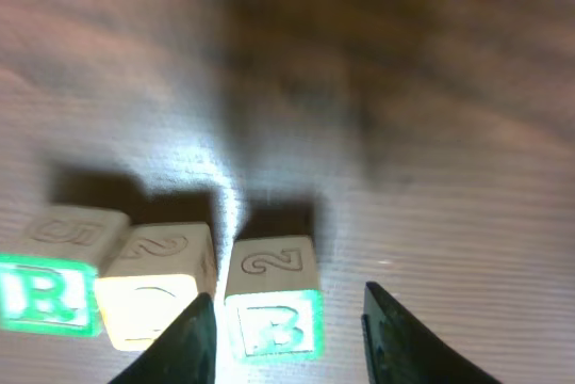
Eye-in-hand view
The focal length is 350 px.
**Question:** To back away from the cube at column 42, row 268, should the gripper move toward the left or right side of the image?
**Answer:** right

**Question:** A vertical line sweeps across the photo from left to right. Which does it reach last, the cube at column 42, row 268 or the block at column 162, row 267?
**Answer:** the block

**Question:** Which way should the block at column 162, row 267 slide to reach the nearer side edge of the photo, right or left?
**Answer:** left

